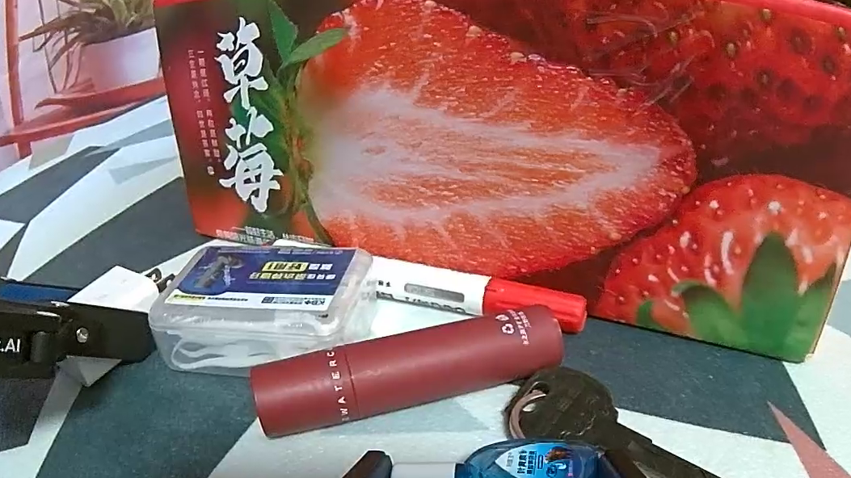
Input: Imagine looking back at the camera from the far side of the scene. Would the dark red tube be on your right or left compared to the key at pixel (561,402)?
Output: right
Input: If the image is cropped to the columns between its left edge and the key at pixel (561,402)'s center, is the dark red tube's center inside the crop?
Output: yes
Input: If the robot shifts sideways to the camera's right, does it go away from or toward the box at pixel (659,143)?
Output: toward
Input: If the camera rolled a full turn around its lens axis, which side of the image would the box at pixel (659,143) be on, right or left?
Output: right
